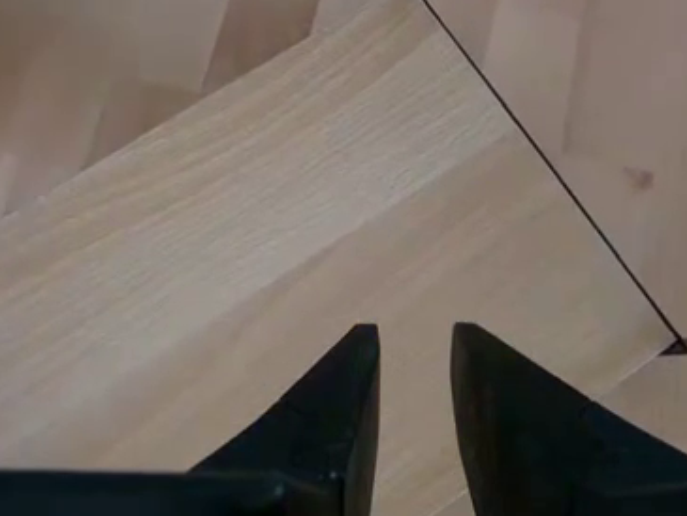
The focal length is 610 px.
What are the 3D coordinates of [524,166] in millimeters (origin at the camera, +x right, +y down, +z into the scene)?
(82, -41, 273)

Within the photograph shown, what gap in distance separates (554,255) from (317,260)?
10.3cm

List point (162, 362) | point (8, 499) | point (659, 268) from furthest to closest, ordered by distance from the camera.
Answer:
point (659, 268) → point (162, 362) → point (8, 499)

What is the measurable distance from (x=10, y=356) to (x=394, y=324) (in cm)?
16.0

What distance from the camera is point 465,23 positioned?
0.333 metres

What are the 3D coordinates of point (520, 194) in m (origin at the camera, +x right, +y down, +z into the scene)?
(0.079, -0.028, 0.269)

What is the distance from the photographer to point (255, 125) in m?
0.273

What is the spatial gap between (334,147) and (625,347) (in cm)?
15.1

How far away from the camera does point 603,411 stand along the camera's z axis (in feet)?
0.239

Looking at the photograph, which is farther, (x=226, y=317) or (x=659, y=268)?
(x=659, y=268)

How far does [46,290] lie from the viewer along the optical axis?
261mm

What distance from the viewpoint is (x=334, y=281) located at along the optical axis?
258 millimetres

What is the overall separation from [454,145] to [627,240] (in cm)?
11.0

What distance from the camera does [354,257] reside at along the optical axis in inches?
10.23

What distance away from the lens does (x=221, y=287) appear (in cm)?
25.9

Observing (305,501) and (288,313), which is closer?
(305,501)

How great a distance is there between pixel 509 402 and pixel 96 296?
22.3cm

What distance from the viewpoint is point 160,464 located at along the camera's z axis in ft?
0.804

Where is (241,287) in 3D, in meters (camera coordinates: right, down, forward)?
(-0.043, 0.012, 0.259)

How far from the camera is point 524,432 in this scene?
70 mm

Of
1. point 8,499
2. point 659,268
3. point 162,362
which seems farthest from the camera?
point 659,268

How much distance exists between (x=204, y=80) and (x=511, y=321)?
0.207 m
